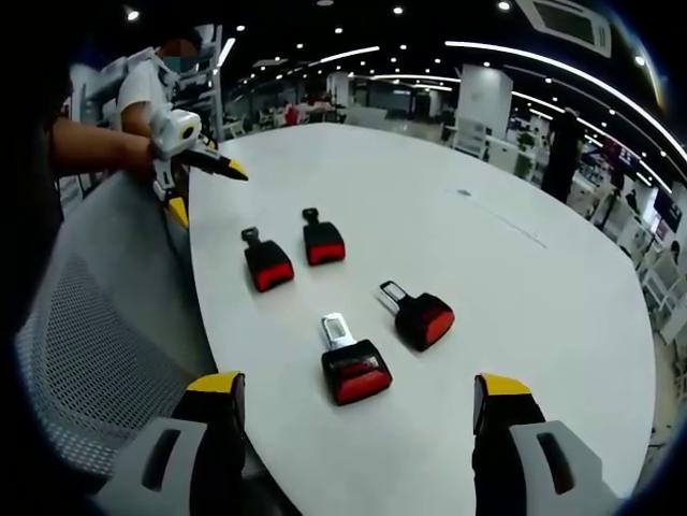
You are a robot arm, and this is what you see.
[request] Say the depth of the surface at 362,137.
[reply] 1080 mm.
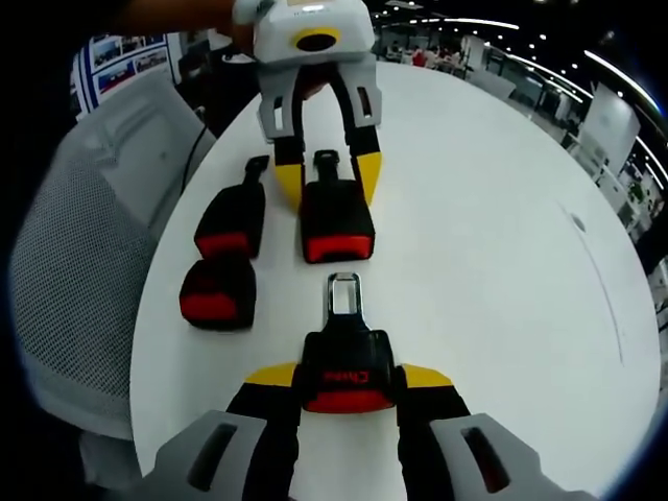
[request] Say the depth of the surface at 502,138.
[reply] 366 mm.
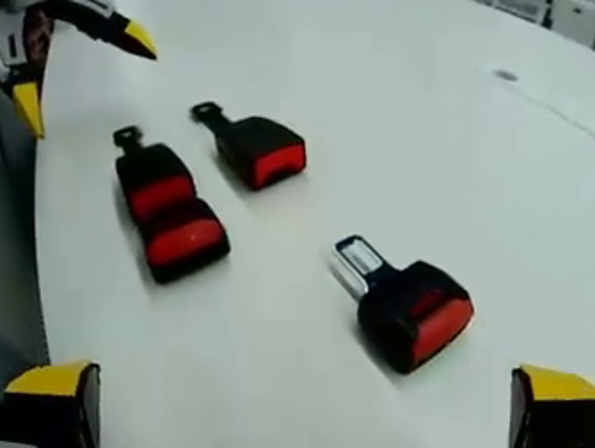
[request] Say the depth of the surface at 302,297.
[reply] 225 mm.
